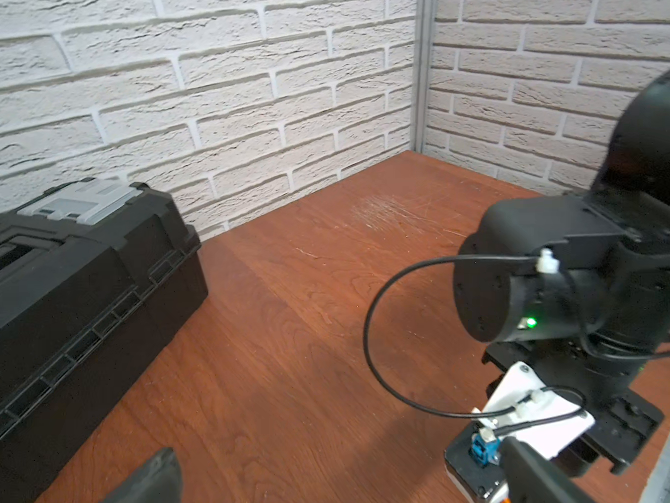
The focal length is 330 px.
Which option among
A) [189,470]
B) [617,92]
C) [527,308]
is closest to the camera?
[527,308]

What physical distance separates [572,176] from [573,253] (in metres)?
0.690

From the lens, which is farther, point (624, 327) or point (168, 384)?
point (168, 384)

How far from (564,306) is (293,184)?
676mm

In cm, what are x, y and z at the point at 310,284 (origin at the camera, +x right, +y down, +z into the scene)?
(-4.1, 5.2, 55.1)

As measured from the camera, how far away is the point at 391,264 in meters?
0.571

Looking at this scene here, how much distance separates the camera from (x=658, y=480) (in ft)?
0.988

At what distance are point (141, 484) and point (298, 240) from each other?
1.911ft

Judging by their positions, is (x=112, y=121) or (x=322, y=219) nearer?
(x=112, y=121)

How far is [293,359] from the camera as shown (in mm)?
441

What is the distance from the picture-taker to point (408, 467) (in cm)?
32.8

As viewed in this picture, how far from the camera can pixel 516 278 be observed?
0.514ft

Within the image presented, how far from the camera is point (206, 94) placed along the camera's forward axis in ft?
1.962

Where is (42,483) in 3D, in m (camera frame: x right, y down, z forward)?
(-0.294, 0.219, 0.336)

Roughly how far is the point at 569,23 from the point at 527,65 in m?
0.090

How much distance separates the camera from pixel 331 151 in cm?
81.4

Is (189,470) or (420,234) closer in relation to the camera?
(189,470)

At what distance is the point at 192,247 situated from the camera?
48.2 cm

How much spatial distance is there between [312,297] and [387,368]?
16.4cm

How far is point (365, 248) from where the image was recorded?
0.611 m

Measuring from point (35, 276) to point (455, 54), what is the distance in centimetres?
87.8

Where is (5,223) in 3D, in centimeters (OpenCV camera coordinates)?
(-38.5, -3.0, 40.4)

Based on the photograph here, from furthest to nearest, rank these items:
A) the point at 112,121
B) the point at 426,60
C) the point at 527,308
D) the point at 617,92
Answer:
the point at 426,60 → the point at 617,92 → the point at 112,121 → the point at 527,308
